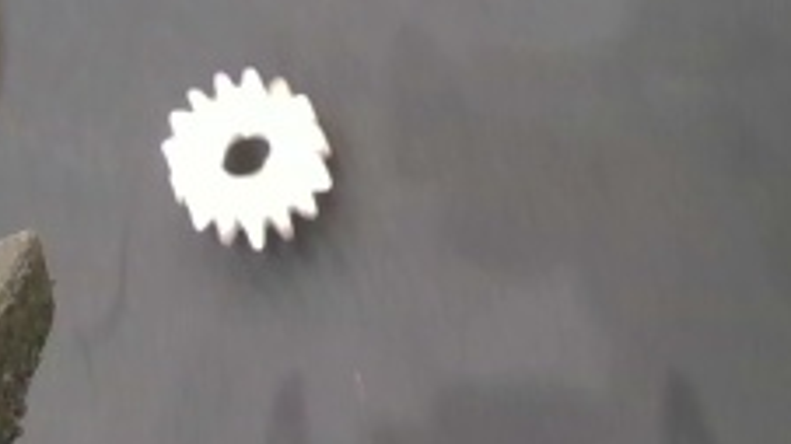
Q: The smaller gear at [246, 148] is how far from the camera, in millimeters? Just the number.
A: 306
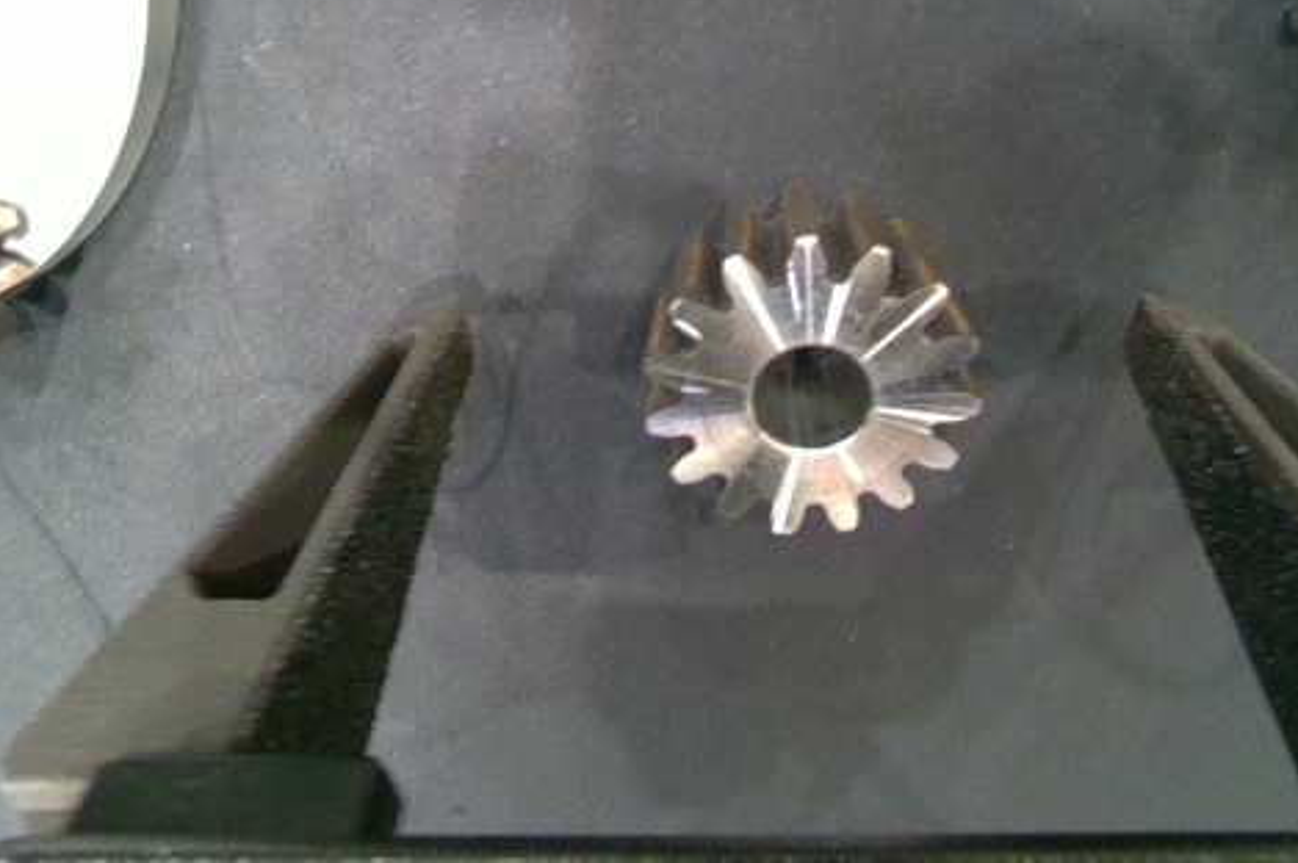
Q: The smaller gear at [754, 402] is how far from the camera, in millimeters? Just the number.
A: 107
